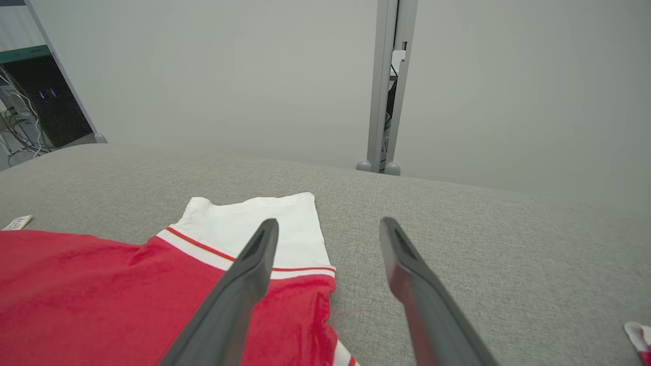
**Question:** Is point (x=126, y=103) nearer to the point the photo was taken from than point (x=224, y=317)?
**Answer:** Nope

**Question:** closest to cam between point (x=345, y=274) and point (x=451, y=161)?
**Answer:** Point (x=345, y=274), it seems.

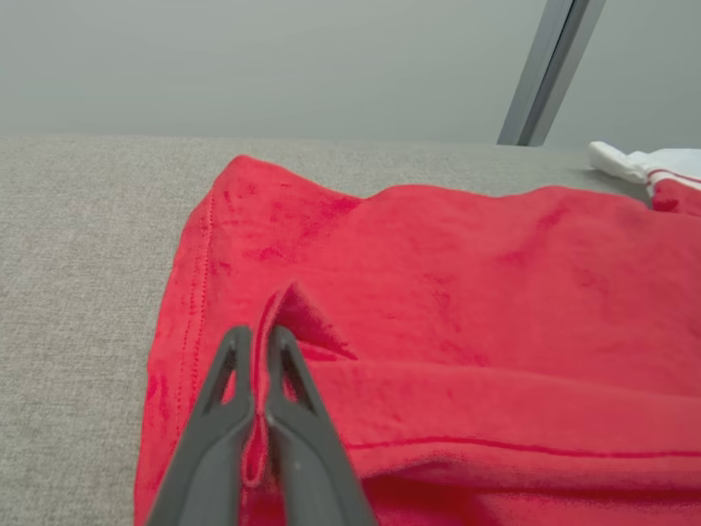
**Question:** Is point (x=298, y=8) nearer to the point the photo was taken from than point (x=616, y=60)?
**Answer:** Yep

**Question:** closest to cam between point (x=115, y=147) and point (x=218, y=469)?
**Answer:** Point (x=218, y=469), it seems.

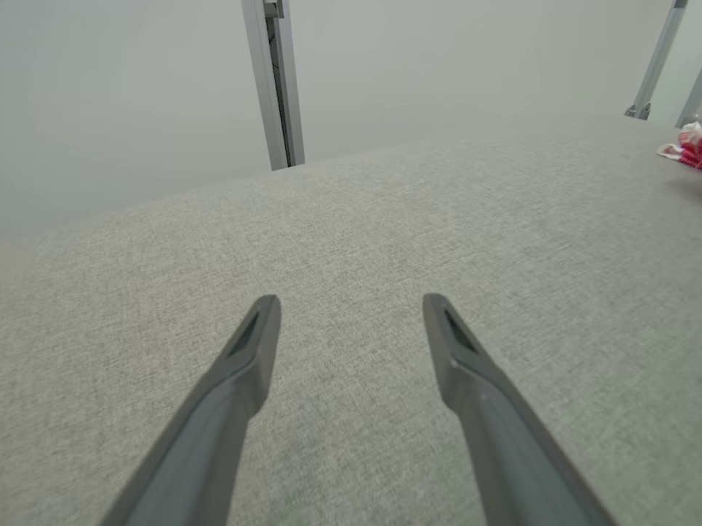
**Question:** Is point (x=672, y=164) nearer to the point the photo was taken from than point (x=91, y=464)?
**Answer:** Nope

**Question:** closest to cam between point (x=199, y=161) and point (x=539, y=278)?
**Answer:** Point (x=539, y=278), it seems.

